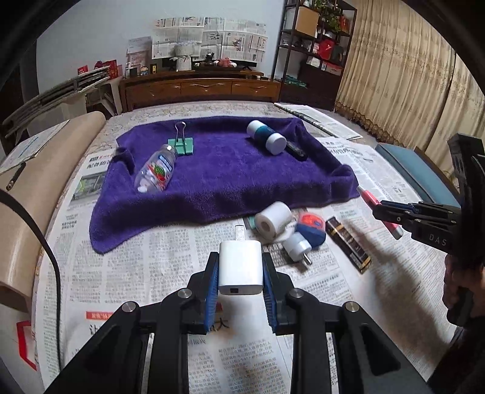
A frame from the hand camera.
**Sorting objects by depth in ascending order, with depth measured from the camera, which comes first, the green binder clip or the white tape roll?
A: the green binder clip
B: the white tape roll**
B

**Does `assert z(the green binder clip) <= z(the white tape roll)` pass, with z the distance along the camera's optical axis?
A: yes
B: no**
B

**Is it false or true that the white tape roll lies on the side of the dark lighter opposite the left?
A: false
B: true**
A

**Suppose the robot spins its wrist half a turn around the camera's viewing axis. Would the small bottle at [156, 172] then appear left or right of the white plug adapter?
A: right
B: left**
A

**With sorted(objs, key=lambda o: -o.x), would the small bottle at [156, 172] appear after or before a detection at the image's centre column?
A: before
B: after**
B

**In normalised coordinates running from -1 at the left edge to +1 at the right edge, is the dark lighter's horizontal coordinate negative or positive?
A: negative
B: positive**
B

